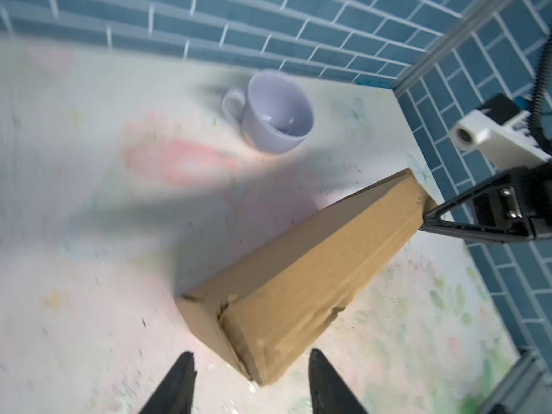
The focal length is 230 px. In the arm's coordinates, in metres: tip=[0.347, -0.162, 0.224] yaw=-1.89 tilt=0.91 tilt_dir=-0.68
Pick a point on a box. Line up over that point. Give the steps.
Box: at (303, 272)
Spot straight below the gripper: (178, 329)
Gap right in the image: about 0.064 m
Gap up in the image: about 0.041 m
Image right, in the arm's axes = (cos(yaw), sin(yaw)) = (cos(-1.89), sin(-1.89)) = (-0.314, -0.949)
Image up, in the arm's axes = (-sin(yaw), cos(yaw)) = (0.949, -0.314)
Move = gap right * image right + gap up * image up = 0.064 * (-0.314, -0.949) + 0.041 * (0.949, -0.314) = (0.019, -0.074) m
Goal = tip + move = (0.347, -0.162) + (0.019, -0.074) = (0.366, -0.236) m
Distance to move = sqrt(0.019^2 + (-0.074)^2) = 0.076 m
Lined up before the move (within 0.02 m)? 0.076 >= 0.02, so no
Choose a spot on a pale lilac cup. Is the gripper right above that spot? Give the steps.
Pale lilac cup: at (276, 112)
Spot straight below the gripper: (178, 329)
Gap right in the image: about 0.130 m
Gap up in the image: about 0.326 m
Image right, in the arm's axes = (cos(yaw), sin(yaw)) = (cos(-1.89), sin(-1.89)) = (-0.314, -0.949)
Image up, in the arm's axes = (-sin(yaw), cos(yaw)) = (0.949, -0.314)
Move = gap right * image right + gap up * image up = 0.130 * (-0.314, -0.949) + 0.326 * (0.949, -0.314) = (0.269, -0.226) m
Goal = tip + move = (0.347, -0.162) + (0.269, -0.226) = (0.616, -0.388) m
Distance to move = sqrt(0.269^2 + (-0.226)^2) = 0.351 m
Lined up (within 0.02 m)? 0.351 >= 0.02, so no
